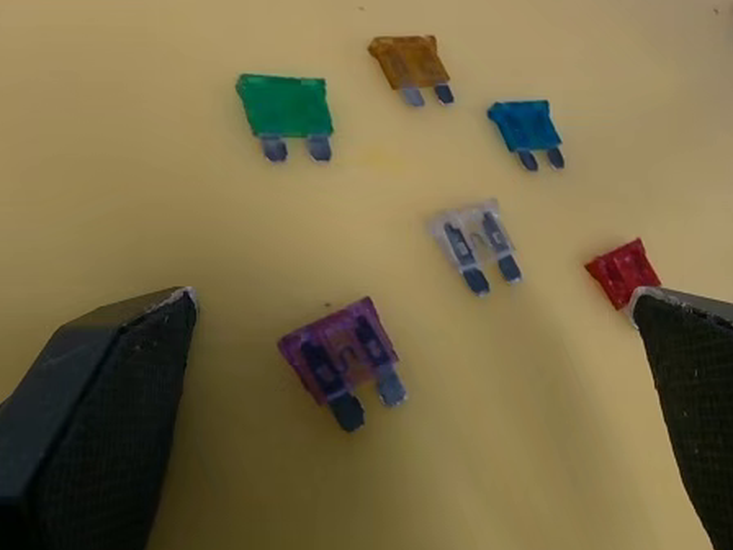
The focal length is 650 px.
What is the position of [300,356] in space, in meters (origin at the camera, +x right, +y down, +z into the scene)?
(-0.011, 0.013, 0.106)

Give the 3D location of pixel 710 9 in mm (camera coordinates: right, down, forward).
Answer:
(135, -104, 249)

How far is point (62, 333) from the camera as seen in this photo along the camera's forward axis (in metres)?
0.075

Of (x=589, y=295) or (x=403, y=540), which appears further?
(x=589, y=295)

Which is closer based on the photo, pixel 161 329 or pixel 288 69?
pixel 161 329

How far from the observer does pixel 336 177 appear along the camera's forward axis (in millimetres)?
129

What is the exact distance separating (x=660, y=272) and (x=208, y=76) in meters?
0.115

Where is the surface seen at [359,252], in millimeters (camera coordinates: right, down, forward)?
(-1, -4, 123)

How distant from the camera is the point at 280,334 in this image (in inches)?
4.27

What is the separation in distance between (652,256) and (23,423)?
0.472 ft

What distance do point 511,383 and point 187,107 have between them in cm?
8.1

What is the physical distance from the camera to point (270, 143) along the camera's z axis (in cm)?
12.5

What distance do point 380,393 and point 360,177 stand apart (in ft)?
0.150

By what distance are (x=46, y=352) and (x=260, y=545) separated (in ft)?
0.136

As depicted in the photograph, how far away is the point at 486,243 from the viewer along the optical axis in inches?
5.41

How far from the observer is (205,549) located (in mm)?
88

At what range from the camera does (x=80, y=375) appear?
0.222 ft

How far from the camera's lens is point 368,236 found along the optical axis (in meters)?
0.126

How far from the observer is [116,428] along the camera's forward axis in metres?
0.070

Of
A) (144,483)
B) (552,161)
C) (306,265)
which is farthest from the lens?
(552,161)

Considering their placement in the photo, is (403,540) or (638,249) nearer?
(403,540)

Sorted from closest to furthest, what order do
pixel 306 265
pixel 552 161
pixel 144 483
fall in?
pixel 144 483, pixel 306 265, pixel 552 161

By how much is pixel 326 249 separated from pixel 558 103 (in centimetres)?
9.0
